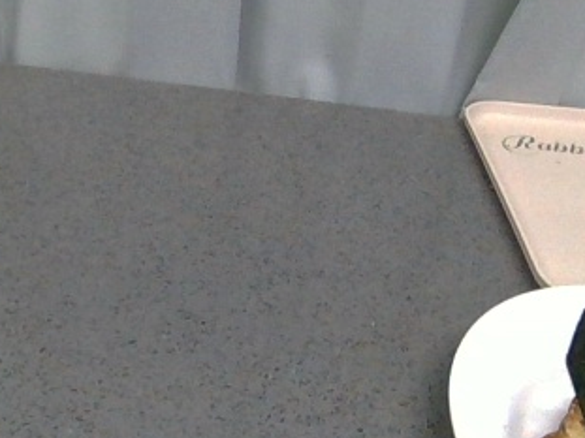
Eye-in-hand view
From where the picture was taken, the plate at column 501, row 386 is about 40.3 centimeters away.
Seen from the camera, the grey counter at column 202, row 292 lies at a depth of 45.6 centimeters.
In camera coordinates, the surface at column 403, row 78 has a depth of 68.2 centimeters.
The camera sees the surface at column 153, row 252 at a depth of 48.0 centimeters.
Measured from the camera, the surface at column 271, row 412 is 38.8 centimeters away.
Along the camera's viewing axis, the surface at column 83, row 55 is 66.7 centimeters out.
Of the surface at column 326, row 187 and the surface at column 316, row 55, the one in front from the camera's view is the surface at column 326, row 187.
